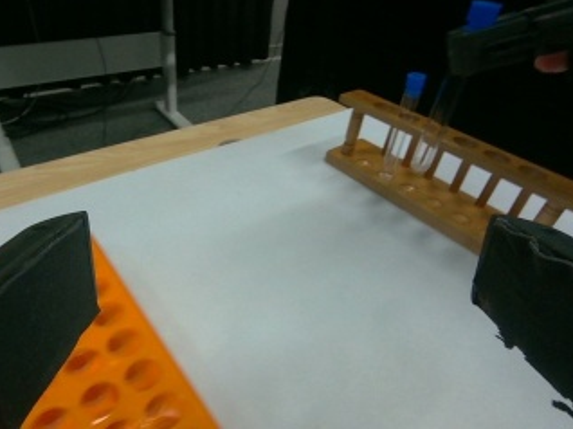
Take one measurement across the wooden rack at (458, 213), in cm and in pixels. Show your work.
Actual size ≈ 8.9 cm
Opposite edges: (434, 226), (472, 138)
Size in pixels = √((472 − 434)² + (226 − 138)²) = 96 px
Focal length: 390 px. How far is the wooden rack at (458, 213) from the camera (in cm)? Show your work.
Distance = focal length × actual size ÷ size in pixels = 390 × 8.9 ÷ 96 = 36.2 cm
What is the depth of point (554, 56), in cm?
23.9
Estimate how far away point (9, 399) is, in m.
0.062
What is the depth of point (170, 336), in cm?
27.2
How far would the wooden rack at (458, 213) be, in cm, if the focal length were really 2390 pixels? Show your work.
Distance = focal length × actual size ÷ size in pixels = 2390 × 8.9 ÷ 96 = 221.6 cm
